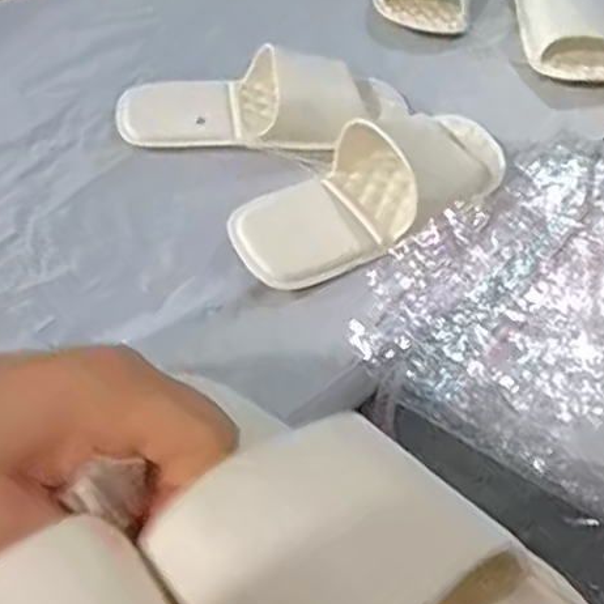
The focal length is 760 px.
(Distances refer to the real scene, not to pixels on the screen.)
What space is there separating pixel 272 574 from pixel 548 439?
262 millimetres

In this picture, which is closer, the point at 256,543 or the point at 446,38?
the point at 256,543

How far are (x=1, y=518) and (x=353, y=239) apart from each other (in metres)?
0.357

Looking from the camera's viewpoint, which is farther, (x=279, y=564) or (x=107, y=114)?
(x=107, y=114)

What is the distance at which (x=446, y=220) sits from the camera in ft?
1.767

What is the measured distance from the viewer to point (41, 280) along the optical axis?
0.526 m

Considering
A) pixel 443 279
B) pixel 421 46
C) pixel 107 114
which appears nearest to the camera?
pixel 443 279

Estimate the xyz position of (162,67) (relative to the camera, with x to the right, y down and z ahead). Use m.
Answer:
(-0.130, -0.221, 0.704)

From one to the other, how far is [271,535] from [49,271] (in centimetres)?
35.5

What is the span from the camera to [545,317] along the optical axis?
486 millimetres

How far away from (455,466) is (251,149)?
1.016ft

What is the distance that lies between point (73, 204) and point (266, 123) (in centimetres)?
16.5

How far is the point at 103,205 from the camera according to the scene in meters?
0.571

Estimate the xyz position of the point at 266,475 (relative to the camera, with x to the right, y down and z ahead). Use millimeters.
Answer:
(-11, 53, 243)

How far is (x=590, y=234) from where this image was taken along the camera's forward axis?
21.52 inches

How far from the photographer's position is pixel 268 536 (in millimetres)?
229

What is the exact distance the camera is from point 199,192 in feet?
1.904

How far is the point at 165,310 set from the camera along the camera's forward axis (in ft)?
1.678

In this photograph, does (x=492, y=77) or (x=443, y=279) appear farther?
(x=492, y=77)

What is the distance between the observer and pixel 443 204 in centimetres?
55.0

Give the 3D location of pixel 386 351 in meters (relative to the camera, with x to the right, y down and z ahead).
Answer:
(0.053, 0.030, 0.470)

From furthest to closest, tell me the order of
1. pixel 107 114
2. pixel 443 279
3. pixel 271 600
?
pixel 107 114 → pixel 443 279 → pixel 271 600

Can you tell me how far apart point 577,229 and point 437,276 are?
0.131m
